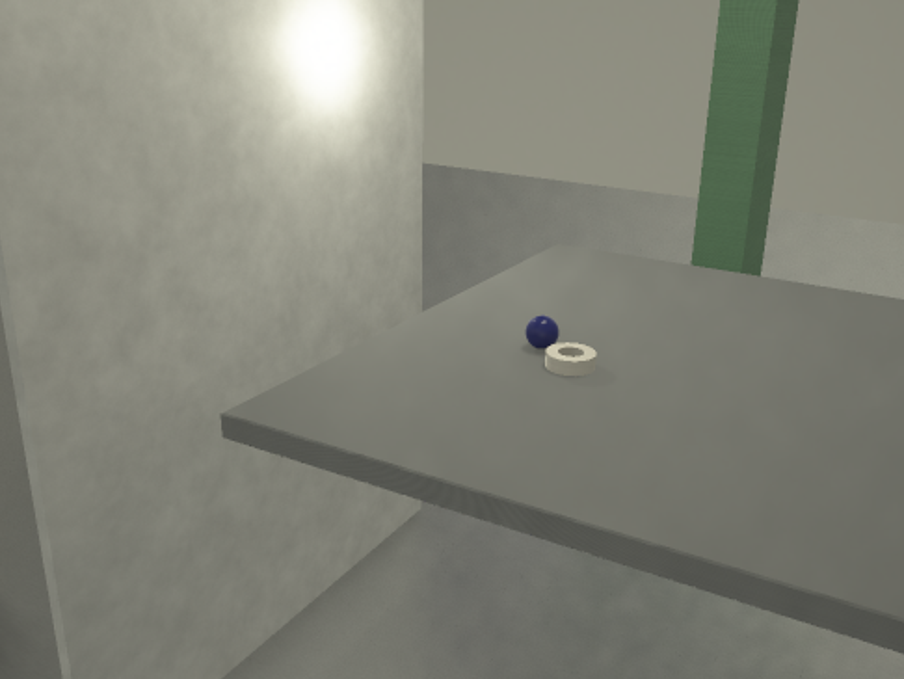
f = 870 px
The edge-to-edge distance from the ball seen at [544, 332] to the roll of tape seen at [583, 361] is 15 millimetres.
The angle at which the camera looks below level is 21 degrees.
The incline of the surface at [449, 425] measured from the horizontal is 0 degrees.
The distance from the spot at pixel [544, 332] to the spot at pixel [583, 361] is 81 millimetres.
